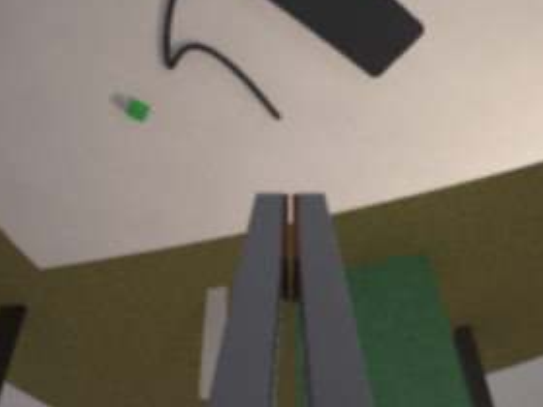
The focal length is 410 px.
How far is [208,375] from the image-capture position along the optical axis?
1948 millimetres

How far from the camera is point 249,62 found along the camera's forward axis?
0.364 metres

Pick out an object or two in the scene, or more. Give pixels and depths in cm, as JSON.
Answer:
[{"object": "USB stick", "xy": [134, 107], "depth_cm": 38.6}]

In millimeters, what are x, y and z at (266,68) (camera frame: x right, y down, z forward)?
(-5, -124, 368)

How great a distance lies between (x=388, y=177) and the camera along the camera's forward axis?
0.466 metres

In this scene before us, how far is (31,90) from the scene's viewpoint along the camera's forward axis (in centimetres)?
37.7

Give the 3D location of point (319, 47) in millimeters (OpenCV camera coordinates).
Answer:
(42, -140, 352)

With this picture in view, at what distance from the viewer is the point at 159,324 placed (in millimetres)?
2669

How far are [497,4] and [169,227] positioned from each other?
45.6 centimetres

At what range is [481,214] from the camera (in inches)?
75.50

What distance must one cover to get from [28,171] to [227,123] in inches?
10.60

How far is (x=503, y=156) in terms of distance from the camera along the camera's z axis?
44.3 cm

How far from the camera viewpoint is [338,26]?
0.329 metres
